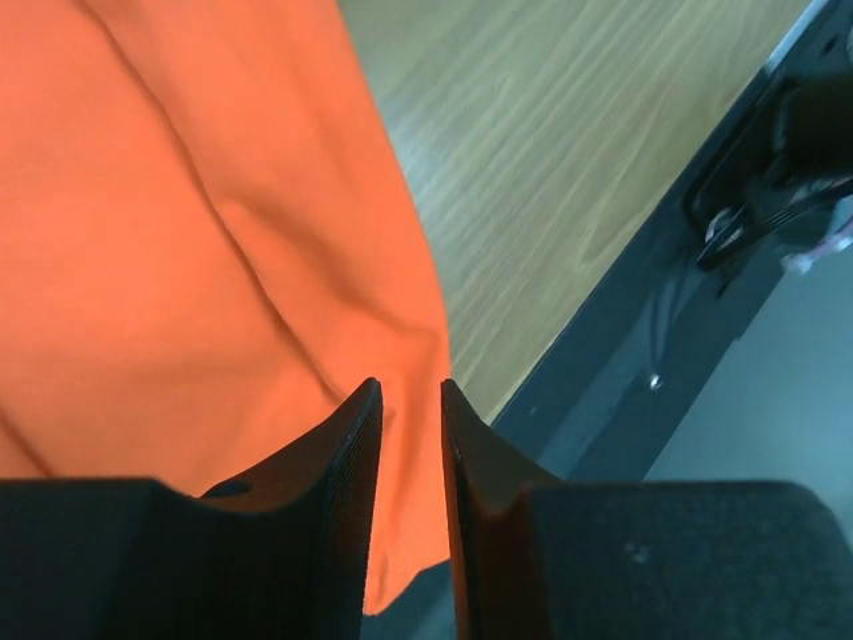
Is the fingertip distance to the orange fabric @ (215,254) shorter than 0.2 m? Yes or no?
yes
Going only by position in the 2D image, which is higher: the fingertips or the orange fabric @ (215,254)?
the orange fabric @ (215,254)
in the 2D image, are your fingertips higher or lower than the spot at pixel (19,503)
higher
